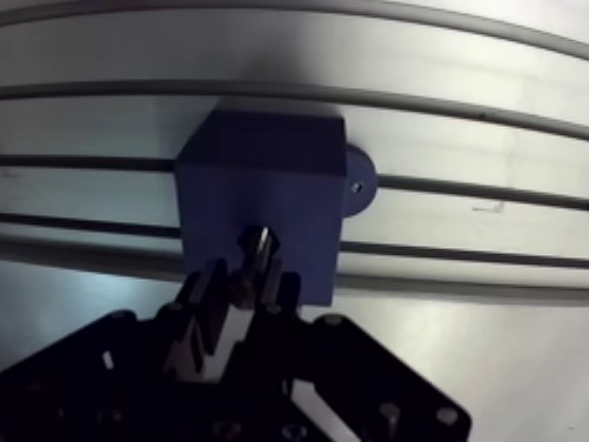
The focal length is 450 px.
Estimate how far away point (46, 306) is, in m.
0.318
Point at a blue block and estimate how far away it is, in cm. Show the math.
Pixel: (261, 160)
Edge pixels: (179, 201), (343, 212)
Size in pixels = sqrt((343 - 179)^2 + (212 - 201)^2) = 164 px
Physical size: about 7.3 cm
Depth = focal length * physical size / size in pixels = 450 * 7.3 / 164 = 20.0 cm
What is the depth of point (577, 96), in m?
0.227
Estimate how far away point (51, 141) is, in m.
0.248
